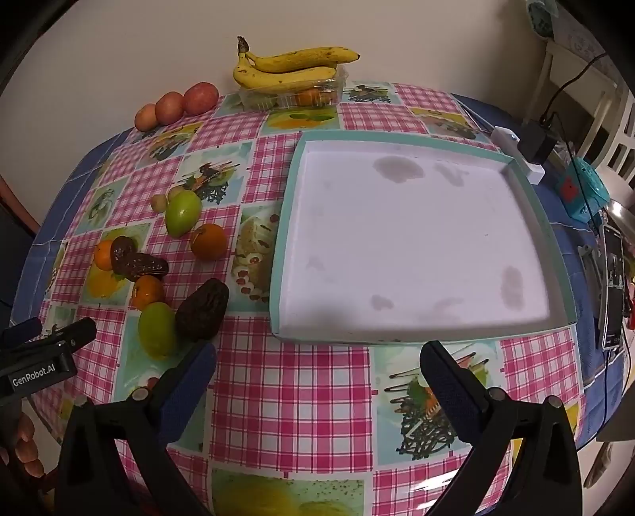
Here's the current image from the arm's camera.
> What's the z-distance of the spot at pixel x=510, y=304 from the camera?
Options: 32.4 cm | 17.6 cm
17.6 cm
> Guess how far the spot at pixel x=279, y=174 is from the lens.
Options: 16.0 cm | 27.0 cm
27.0 cm
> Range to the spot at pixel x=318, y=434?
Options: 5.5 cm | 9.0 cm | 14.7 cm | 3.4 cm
14.7 cm
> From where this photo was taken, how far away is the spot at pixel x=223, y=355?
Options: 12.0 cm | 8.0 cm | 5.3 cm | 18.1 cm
18.1 cm
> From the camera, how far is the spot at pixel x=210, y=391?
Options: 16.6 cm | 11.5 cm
16.6 cm
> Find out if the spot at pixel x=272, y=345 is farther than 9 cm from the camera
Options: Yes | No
Yes
